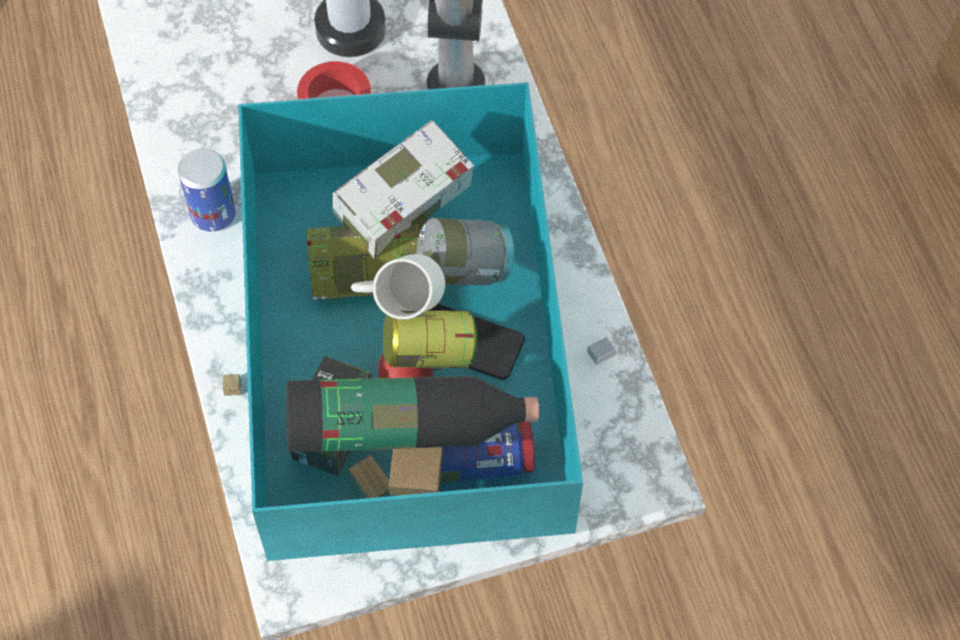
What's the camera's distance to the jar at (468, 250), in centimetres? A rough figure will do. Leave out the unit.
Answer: 221
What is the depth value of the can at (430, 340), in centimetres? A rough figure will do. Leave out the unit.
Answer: 214
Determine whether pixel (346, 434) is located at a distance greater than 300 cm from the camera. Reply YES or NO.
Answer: NO
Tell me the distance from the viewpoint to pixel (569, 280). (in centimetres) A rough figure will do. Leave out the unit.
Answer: 235
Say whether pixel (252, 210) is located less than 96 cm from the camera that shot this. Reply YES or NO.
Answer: NO
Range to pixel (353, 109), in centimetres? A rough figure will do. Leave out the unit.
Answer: 231
